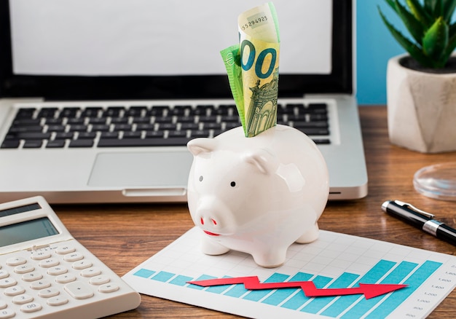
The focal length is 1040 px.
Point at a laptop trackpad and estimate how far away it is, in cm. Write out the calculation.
Location: (141, 170)
Edges: (92, 171), (189, 167)
Size in the image = sqrt((189 - 92)**2 + (171 - 167)**2) = 97 px
Real size ~ 7.7 cm
Depth = focal length * real size / size in the image = 1040 * 7.7 / 97 = 82.6 cm
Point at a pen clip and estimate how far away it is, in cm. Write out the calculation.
Location: (414, 208)
Edges: (394, 200), (433, 217)
Size in the image = sqrt((433 - 394)**2 + (217 - 200)**2) = 43 px
Real size ~ 3.1 cm
Depth = focal length * real size / size in the image = 1040 * 3.1 / 43 = 75.0 cm
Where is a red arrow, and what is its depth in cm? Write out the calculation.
Location: (305, 287)
Edges: (189, 282), (403, 287)
Size in the image = sqrt((403 - 189)**2 + (287 - 282)**2) = 214 px
Real size ~ 13.3 cm
Depth = focal length * real size / size in the image = 1040 * 13.3 / 214 = 64.6 cm
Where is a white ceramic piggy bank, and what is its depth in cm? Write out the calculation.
Location: (257, 192)
Edges: (189, 202), (327, 182)
Size in the image = sqrt((327 - 189)**2 + (202 - 182)**2) = 139 px
Real size ~ 8.9 cm
Depth = focal length * real size / size in the image = 1040 * 8.9 / 139 = 66.6 cm
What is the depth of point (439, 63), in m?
0.877
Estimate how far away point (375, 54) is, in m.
1.049
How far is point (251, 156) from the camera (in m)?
0.642
